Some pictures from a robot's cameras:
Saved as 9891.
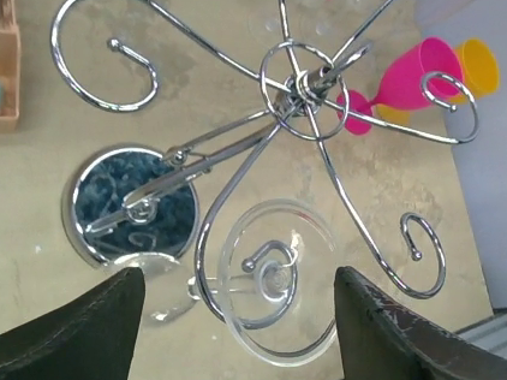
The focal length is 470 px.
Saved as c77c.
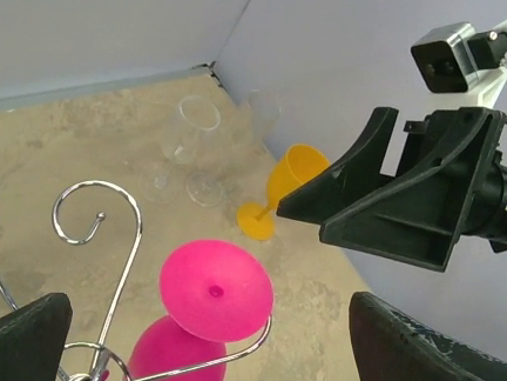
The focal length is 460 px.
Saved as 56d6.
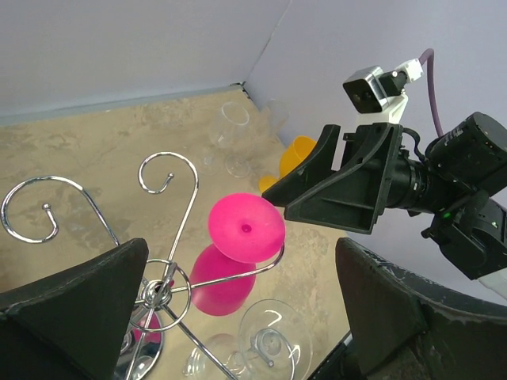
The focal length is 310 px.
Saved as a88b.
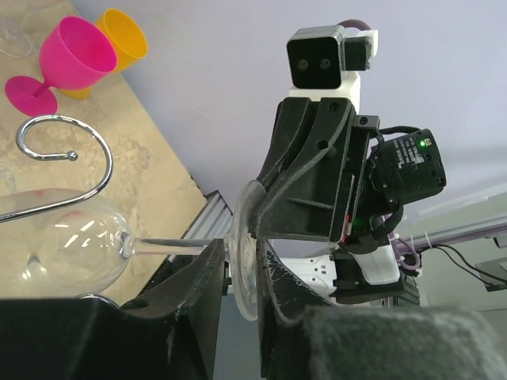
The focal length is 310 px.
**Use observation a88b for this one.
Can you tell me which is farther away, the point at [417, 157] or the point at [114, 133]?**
The point at [114, 133]

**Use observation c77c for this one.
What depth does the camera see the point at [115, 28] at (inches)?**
Approximately 29.1 in

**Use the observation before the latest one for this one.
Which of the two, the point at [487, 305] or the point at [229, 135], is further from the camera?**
The point at [229, 135]

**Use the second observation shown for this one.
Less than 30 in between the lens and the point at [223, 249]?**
Yes

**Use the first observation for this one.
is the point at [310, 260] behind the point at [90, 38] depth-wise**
No

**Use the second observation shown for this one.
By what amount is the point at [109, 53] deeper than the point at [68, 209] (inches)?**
Approximately 5.5 in

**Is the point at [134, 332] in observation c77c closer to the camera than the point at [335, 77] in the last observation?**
No

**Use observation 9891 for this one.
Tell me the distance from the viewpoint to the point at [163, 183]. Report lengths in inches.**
Approximately 14.9 in

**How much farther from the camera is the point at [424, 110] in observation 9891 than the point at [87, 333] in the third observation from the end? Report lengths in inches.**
10.6 in

